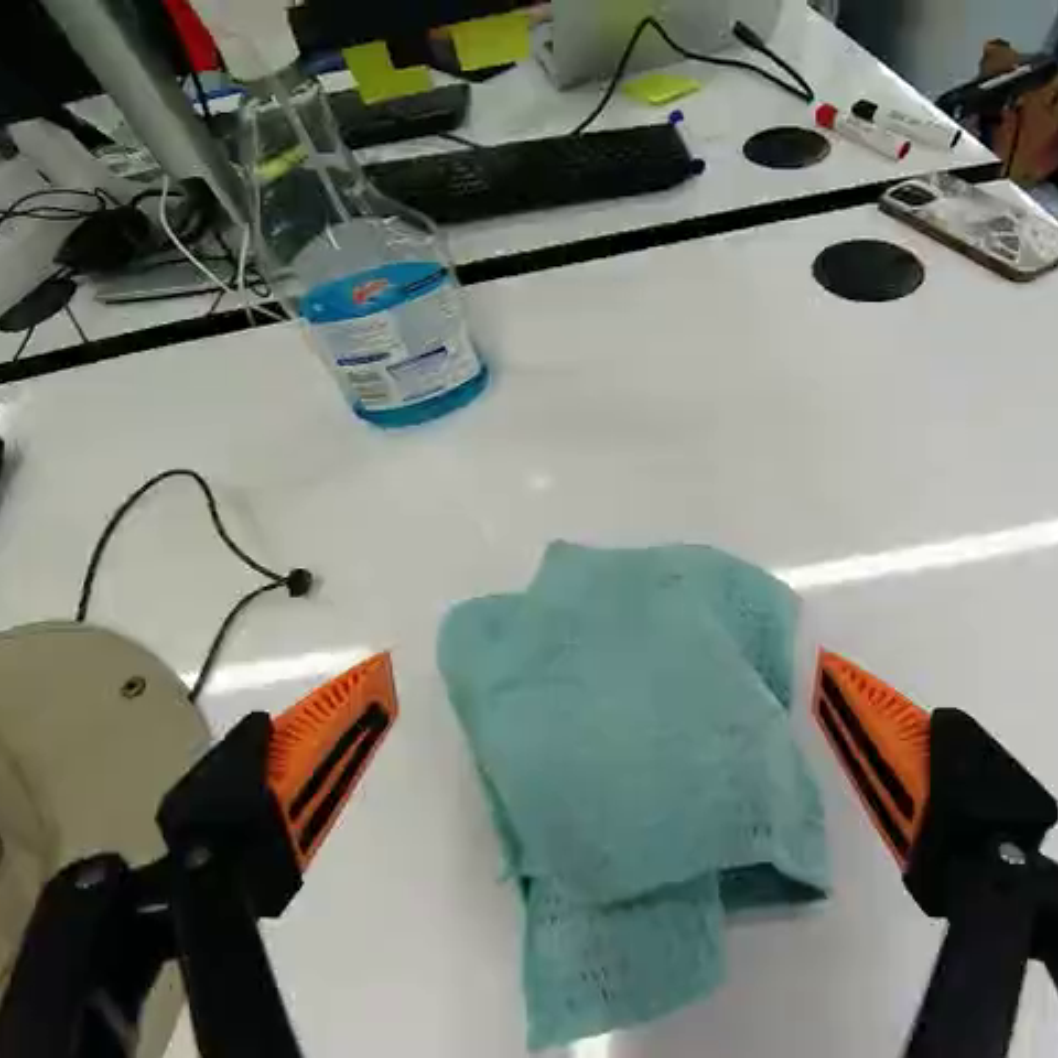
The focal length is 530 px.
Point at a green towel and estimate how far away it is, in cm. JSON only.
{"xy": [635, 726], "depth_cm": 21.4}
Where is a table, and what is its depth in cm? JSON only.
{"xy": [1021, 726], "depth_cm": 26.1}
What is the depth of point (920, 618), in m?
0.294
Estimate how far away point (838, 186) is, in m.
0.518
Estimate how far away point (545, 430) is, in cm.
39.5
